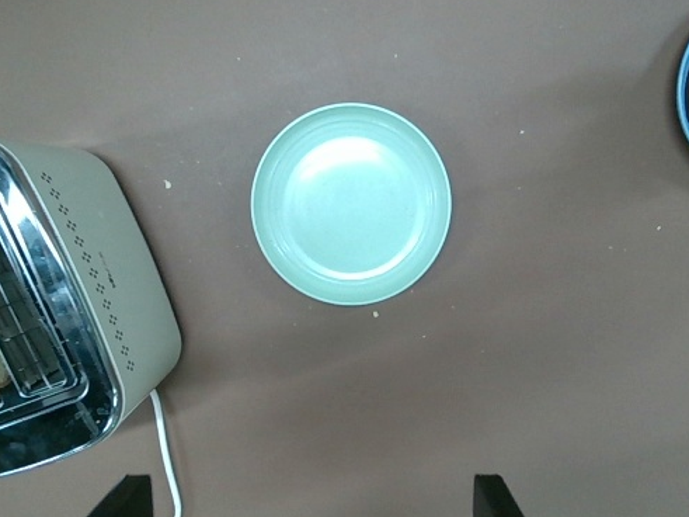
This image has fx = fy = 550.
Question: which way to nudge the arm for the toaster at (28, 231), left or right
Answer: left

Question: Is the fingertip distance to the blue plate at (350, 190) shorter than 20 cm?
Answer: no

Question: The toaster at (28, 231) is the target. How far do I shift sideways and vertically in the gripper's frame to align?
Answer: 21.6 cm left, 7.7 cm up

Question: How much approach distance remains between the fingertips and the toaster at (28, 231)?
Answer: 22.3 cm

